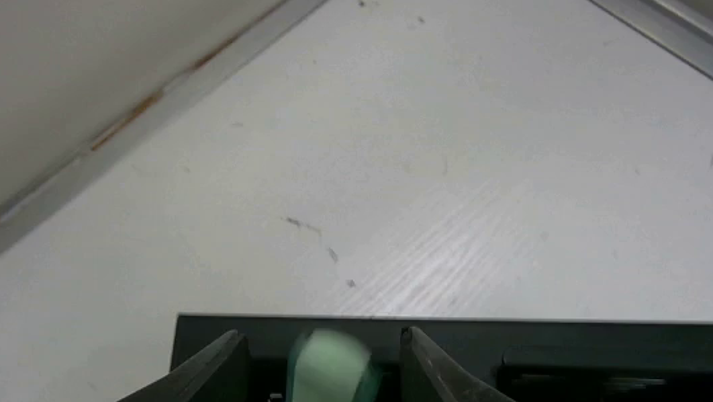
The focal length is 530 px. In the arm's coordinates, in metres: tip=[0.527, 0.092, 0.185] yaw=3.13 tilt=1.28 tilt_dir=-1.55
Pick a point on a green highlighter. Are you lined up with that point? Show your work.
Green highlighter: at (332, 377)
Spot straight below the gripper: (327, 348)
Offset right in the picture ~ 0.002 m
Offset up in the picture ~ -0.010 m
Picture right, in the arm's axes = (cos(yaw), sin(yaw)) = (cos(3.13), sin(3.13)) = (-1.000, 0.012)
Picture up, in the arm's axes = (-sin(yaw), cos(yaw)) = (-0.012, -1.000)
Move = offset right * picture right + offset up * picture up = 0.002 * (-1.000, 0.012) + (-0.010) * (-0.012, -1.000) = (-0.002, 0.010) m
Goal = tip + move = (0.527, 0.092) + (-0.002, 0.010) = (0.525, 0.102) m
Distance to move = sqrt((-0.002)**2 + 0.010**2) = 0.010 m
Lined up (within 0.02 m)? 0.010 < 0.02, so yes
